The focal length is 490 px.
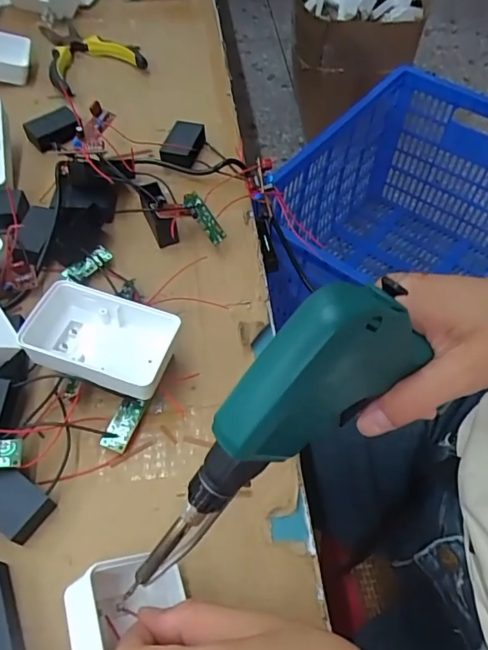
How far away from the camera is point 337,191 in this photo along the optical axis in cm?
130.6

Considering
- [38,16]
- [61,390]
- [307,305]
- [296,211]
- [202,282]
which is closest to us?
[307,305]

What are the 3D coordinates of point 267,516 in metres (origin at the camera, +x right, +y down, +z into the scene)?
(0.014, 0.115, 0.293)

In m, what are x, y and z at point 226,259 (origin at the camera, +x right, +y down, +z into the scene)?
(-0.014, -0.053, 0.400)

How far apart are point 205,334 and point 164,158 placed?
0.19 metres

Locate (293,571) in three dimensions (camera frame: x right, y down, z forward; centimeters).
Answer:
(2.8, 14.0, 27.8)

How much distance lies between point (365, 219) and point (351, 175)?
18.8cm

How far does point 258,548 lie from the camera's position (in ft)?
0.93

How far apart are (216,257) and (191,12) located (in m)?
0.42

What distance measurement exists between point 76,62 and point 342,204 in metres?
0.95

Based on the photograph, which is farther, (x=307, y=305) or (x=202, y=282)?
(x=202, y=282)

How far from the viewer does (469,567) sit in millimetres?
326

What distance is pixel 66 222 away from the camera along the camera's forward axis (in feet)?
1.32

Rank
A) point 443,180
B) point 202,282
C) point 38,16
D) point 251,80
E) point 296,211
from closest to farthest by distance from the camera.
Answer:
point 202,282 < point 38,16 < point 296,211 < point 443,180 < point 251,80

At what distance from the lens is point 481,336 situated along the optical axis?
0.24 meters

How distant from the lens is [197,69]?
0.57 m

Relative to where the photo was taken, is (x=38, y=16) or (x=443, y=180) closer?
(x=38, y=16)

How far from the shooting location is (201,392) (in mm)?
337

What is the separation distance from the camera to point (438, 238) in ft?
4.69

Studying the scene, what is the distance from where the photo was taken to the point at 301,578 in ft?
0.91

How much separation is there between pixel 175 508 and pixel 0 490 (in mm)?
101

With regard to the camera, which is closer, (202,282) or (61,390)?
(61,390)

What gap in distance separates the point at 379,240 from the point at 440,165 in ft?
0.83
